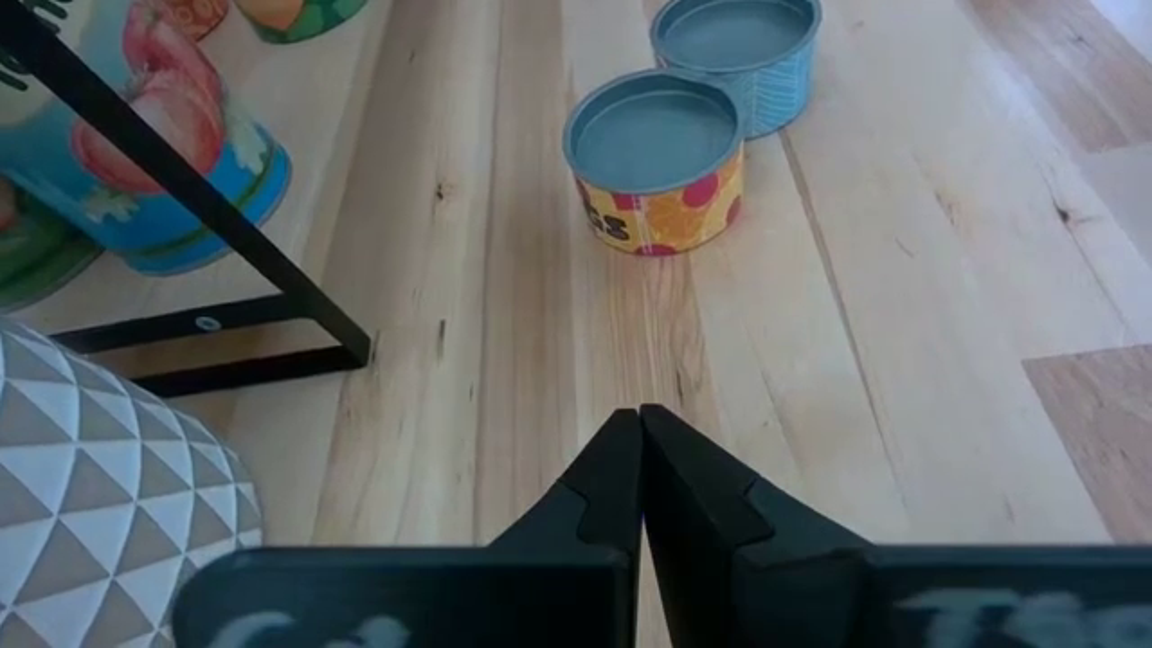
[INFO] the yellow-and-orange can at (x=654, y=141) span across: 5.9 cm
[INFO] proximity winner the yellow-and-orange can at (x=654, y=141) vs the white patterned pot at (x=126, y=486): The white patterned pot
[INFO] the blue can at (x=742, y=42) z-depth: 23.0 cm
